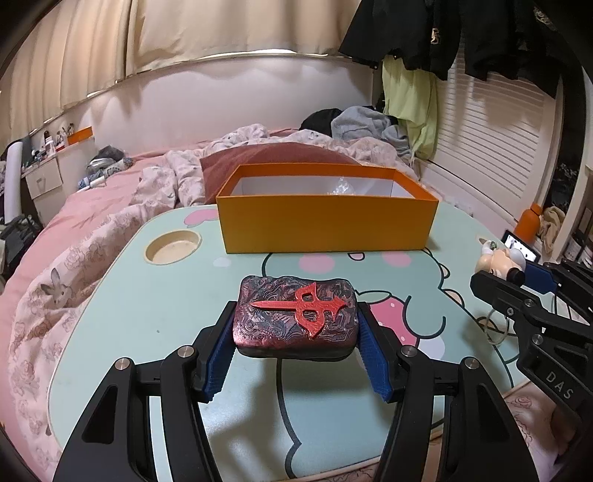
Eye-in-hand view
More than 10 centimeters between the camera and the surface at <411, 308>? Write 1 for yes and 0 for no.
1

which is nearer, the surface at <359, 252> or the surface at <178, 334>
The surface at <178, 334> is nearer the lens.

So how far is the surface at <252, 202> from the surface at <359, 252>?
Somewhere around 12.7 centimeters.

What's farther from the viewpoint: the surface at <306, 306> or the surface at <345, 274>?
The surface at <345, 274> is deeper.

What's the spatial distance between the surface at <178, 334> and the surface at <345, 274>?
approx 15.9 centimeters

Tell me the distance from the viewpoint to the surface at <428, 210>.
The surface at <428, 210> sits about 21.9 centimeters away.

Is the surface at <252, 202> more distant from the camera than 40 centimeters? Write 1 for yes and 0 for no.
0

